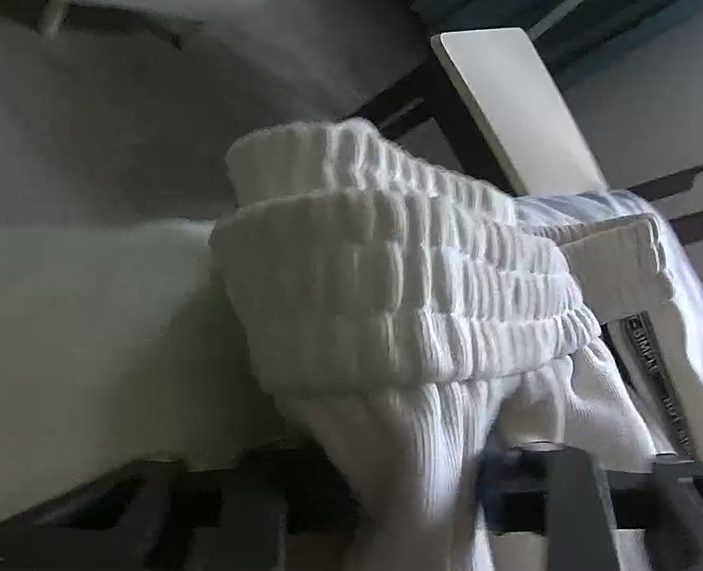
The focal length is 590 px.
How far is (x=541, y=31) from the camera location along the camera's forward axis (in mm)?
1405

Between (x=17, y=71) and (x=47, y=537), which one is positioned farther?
(x=17, y=71)

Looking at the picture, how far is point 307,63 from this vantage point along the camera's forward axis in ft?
4.330

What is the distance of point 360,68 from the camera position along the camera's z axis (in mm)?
1460

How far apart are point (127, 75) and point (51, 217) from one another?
321mm

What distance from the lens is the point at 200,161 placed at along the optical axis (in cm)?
102.3

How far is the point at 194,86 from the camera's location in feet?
3.505

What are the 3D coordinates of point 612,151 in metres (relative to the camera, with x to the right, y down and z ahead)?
(0.688, -0.357, 1.429)

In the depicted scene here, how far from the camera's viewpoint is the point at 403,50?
1.638m

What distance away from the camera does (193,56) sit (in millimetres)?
1086

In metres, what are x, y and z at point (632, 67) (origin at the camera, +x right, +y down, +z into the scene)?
(0.739, -0.587, 1.371)

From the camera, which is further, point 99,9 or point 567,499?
point 99,9

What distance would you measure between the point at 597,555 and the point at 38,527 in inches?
2.95

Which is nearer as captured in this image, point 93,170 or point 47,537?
point 47,537

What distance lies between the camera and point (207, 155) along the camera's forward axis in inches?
40.90

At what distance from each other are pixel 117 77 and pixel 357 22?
0.819 metres

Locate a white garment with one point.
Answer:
(413, 296)

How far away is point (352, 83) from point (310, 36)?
0.161 metres
